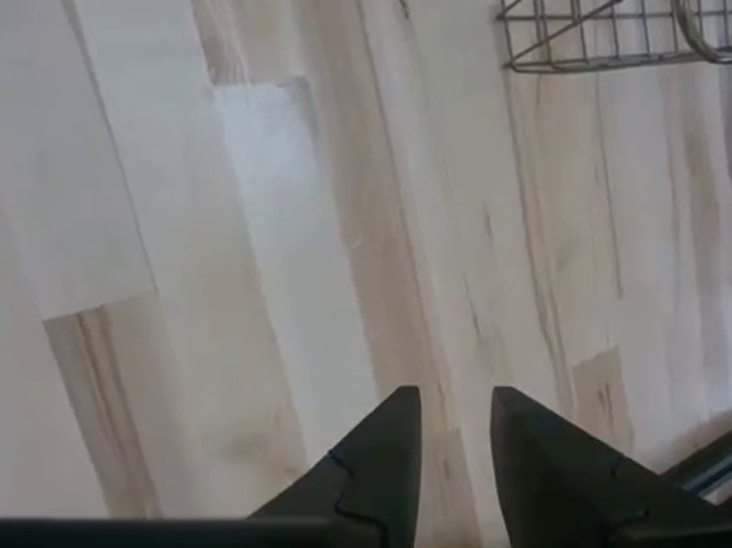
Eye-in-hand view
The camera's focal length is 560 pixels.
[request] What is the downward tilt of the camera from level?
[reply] 66 deg
